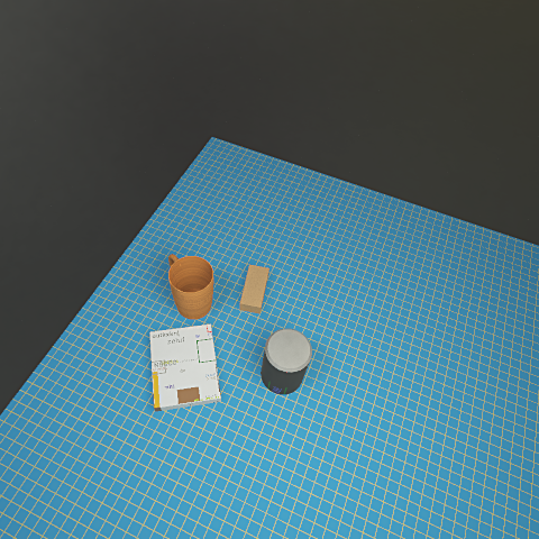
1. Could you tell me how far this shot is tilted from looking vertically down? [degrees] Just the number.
35
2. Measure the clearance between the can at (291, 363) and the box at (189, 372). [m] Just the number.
0.074
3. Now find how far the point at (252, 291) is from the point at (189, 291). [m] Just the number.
0.123
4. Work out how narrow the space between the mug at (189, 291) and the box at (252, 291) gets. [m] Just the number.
0.051
